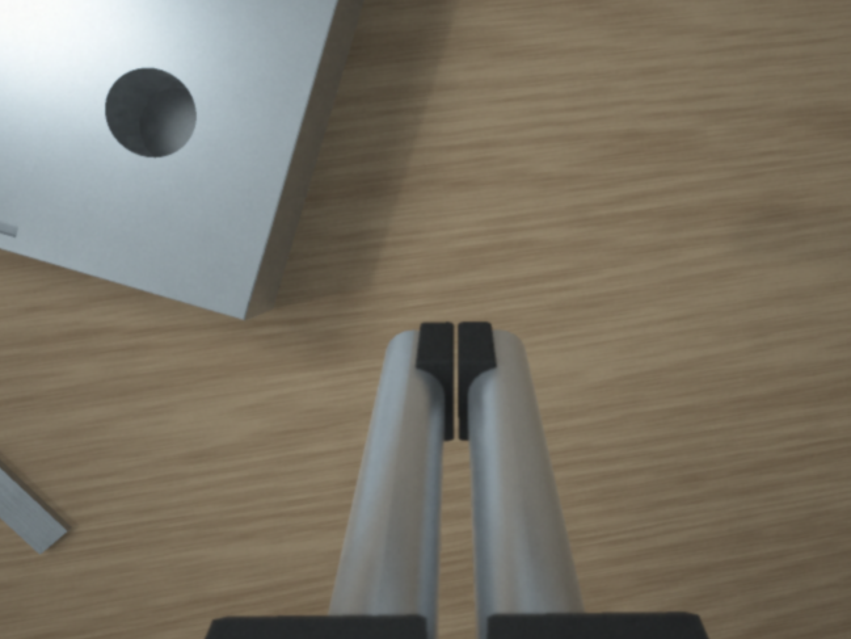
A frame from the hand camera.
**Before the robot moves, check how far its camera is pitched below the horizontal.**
82°

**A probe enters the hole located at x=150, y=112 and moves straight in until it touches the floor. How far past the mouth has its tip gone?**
0.024 metres

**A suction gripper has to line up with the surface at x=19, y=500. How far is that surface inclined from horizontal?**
0°

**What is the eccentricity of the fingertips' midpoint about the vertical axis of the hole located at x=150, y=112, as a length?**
0.131 metres

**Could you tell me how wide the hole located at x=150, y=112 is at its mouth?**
0.032 metres

